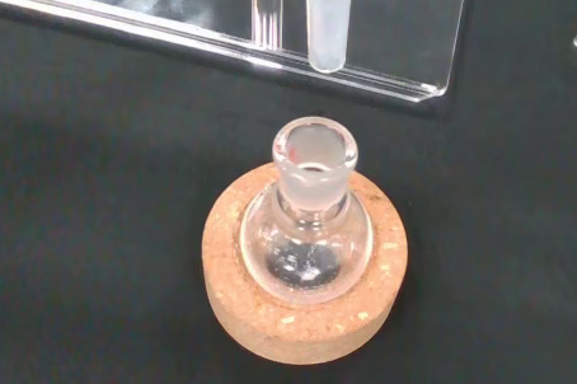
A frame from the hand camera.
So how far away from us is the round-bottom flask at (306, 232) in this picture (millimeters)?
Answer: Approx. 273 mm
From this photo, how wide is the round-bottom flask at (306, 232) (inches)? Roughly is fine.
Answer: Approx. 2 in
